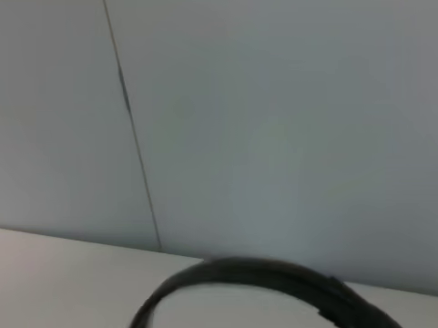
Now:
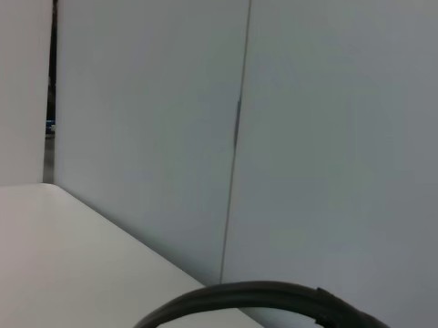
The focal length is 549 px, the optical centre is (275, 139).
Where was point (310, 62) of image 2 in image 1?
[168, 8]
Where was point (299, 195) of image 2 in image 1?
[200, 132]
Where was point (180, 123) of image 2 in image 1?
[72, 112]
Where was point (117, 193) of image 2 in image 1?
[35, 204]
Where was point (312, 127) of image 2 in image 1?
[190, 65]
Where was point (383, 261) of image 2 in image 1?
[287, 156]
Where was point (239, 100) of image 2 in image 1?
[119, 68]
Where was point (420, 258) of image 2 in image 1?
[314, 140]
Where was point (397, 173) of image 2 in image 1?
[273, 76]
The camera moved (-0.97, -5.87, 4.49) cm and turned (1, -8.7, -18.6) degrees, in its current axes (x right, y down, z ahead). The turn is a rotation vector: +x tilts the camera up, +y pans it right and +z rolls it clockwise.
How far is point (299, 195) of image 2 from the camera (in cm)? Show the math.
In image 1: (200, 132)
Lens distortion: small
Corrected for the turn = (200, 132) rotated by (-1, 8.7, 18.6) degrees = (287, 131)
Shift in y = 131 - 195 = -64 px
Pixels from centre = 131 - 139 = -8 px
Depth = (focal length × move down - pixels from centre × move ahead) / shift = (549 × (-5.87) - (-8) × 4.49) / (-64) = (-3222.63 - (-35.92)) / (-64) = -3186.71 / (-64) = 49.8 cm
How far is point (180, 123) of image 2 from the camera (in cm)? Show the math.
In image 1: (72, 112)
Lens distortion: small
Corrected for the turn = (72, 112) rotated by (-1, 8.7, 18.6) degrees = (178, 75)
Shift in y = 75 - 123 = -48 px
Pixels from centre = 75 - 139 = -64 px
Depth = (focal length × move down - pixels from centre × move ahead) / shift = (549 × (-5.87) - (-64) × 4.49) / (-48) = (-3222.63 - (-287.36)) / (-48) = -2935.27 / (-48) = 61.2 cm
